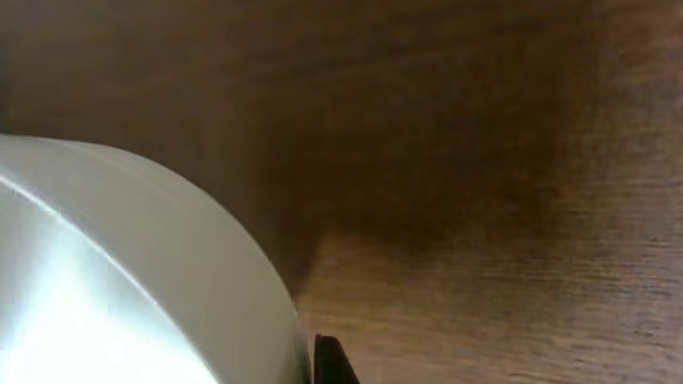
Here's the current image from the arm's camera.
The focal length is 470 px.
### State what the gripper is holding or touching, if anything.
Unclear; no grip is plainly visible.

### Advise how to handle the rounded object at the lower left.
Approach its curved edge slowly and grip it gently so it doesn't slip or tip.

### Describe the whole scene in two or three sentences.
A smooth, pale, rounded object with a shiny inner area fills the lower left, in front of a brown wood-grain surface. A small dark pointed tip shows at the bottom edge beside it, and dark shadows fall across the wood. The view is close up and somewhat blurry.

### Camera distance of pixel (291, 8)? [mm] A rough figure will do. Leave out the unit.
121

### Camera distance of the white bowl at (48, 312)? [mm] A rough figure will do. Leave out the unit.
117

